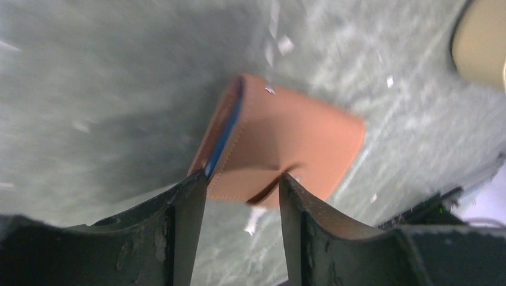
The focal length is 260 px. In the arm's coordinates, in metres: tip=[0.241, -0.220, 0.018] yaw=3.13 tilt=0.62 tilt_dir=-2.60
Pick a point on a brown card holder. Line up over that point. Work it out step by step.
Brown card holder: pixel (296, 136)
Going straight down, the gripper lands at: (241, 174)
Gap right in the picture: about 0.033 m
Gap up in the picture: about 0.019 m
Picture right, in the arm's axes = (cos(yaw), sin(yaw)) = (cos(3.13), sin(3.13)) = (-1.000, 0.012)
Picture up, in the arm's axes = (-sin(yaw), cos(yaw)) = (-0.012, -1.000)
Move = gap right * picture right + gap up * picture up = 0.033 * (-1.000, 0.012) + 0.019 * (-0.012, -1.000) = (-0.033, -0.019) m
Target = tip + move = (0.241, -0.220) + (-0.033, -0.019) = (0.208, -0.239) m
Length of the move = sqrt((-0.033)^2 + (-0.019)^2) = 0.038 m
Already lined up (within 0.02 m)? 0.038 >= 0.02, so no
